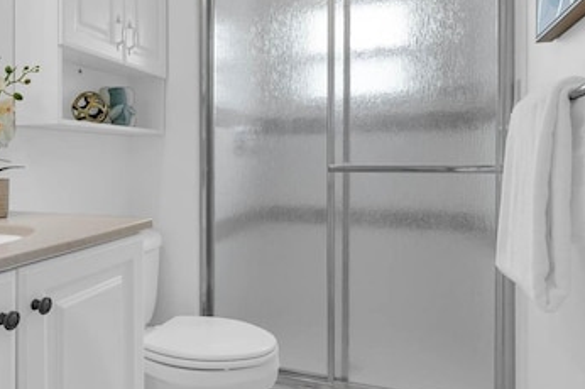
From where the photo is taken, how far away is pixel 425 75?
1857mm

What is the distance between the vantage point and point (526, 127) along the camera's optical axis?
111 cm

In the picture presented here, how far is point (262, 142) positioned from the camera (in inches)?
80.9

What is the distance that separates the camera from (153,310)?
2031 millimetres

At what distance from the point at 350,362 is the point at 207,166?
1023mm

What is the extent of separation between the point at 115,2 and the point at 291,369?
167cm

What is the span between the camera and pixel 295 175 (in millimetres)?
2031

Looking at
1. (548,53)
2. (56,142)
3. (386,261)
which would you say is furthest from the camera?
(386,261)

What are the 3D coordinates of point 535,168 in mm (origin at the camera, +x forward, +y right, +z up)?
(983, 472, 58)

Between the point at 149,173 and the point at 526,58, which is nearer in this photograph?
the point at 526,58

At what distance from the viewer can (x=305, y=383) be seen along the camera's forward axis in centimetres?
207

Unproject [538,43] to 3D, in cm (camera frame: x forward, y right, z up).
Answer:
(143, 72, 45)

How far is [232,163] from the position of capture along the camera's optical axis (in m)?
2.10

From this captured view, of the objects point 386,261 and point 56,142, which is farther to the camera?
point 386,261

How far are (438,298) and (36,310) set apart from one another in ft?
4.92

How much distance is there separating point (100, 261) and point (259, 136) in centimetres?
114

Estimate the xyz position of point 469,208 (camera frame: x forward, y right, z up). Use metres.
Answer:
(1.87, 0.65, -0.04)

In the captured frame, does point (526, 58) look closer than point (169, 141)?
Yes

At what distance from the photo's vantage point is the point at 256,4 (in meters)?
2.02

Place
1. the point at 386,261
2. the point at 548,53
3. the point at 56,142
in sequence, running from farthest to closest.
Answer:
1. the point at 386,261
2. the point at 56,142
3. the point at 548,53

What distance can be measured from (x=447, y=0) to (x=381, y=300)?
47.4 inches

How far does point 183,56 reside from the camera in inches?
81.6

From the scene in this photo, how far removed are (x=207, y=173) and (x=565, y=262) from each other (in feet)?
4.82
